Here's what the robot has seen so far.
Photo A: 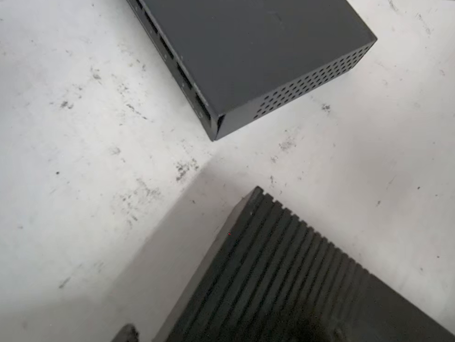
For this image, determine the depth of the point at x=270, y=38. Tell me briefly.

That's 14.1 centimetres.

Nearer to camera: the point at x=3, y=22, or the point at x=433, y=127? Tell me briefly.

The point at x=3, y=22 is the nearer one.

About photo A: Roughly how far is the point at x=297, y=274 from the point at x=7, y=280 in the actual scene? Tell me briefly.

They're about 9.7 centimetres apart.

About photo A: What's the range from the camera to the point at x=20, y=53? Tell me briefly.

Roughly 13.5 centimetres from the viewpoint.

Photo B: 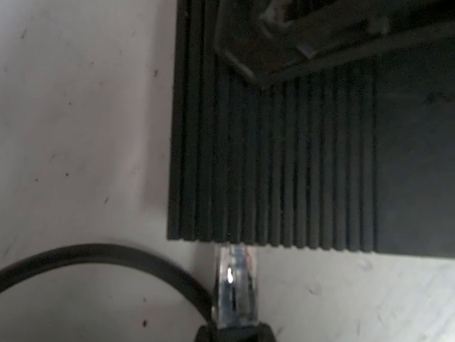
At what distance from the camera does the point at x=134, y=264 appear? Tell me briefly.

10.9 centimetres or so.

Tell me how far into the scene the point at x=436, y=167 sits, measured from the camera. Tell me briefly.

7.1 centimetres from the camera.

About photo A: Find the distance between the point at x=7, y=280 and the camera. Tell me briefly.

Around 10.6 centimetres.

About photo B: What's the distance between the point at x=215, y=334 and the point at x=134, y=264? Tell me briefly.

My estimate is 4.0 centimetres.

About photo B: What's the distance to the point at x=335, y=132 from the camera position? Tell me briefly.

About 7.5 centimetres.

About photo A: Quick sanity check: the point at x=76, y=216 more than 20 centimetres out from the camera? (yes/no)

no

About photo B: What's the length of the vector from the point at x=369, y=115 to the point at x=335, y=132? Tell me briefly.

Straight line: 0.9 centimetres.

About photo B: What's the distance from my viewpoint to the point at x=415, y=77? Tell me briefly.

That's 7.2 centimetres.

